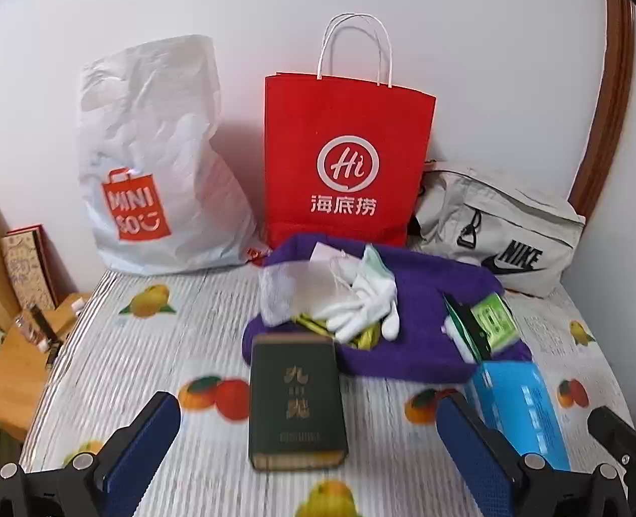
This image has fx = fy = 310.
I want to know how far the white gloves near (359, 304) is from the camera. about 337 mm
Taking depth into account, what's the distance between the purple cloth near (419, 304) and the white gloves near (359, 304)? about 135 mm
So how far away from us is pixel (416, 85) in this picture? about 457 mm
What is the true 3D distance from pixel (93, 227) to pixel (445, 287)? about 543 mm
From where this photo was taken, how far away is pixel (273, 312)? about 334 mm
